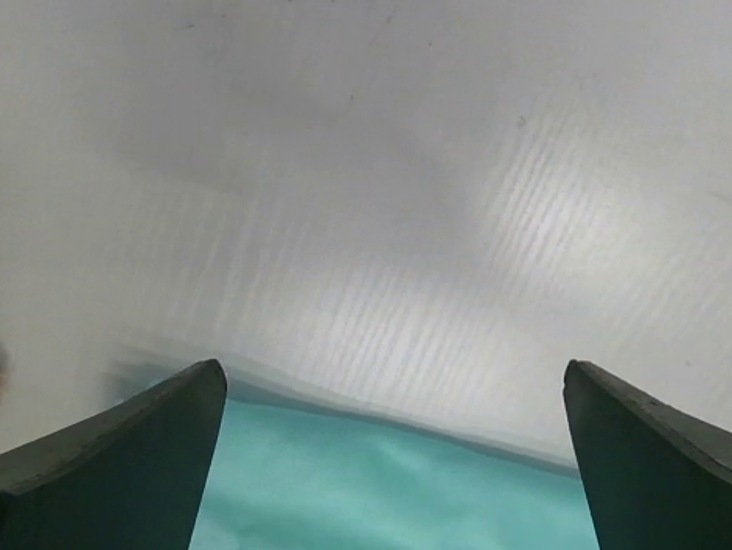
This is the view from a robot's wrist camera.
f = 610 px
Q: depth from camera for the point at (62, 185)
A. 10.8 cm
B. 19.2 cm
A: B
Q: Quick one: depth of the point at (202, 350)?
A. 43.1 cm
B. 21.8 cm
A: B
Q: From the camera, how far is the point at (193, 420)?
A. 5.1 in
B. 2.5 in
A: A
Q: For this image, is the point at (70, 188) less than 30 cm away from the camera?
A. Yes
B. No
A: A
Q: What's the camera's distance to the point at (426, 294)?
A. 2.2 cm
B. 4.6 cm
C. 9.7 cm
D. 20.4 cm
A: D
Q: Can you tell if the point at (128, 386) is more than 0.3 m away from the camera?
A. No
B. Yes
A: A
